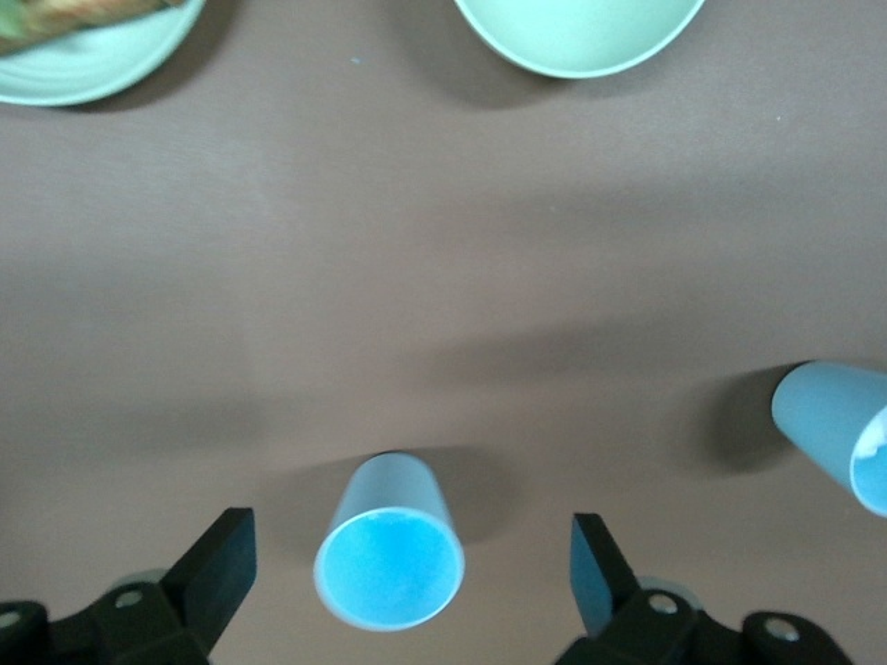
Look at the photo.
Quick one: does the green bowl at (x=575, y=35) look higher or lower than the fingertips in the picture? higher
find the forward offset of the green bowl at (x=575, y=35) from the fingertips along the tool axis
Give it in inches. 5.4
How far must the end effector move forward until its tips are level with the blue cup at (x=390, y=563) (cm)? 15.8
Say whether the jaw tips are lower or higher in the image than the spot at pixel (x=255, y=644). higher
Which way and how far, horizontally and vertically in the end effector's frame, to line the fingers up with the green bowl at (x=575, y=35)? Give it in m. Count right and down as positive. (0.078, -0.212)
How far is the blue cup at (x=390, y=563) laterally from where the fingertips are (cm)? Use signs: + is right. -2.6
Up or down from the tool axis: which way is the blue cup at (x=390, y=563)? down
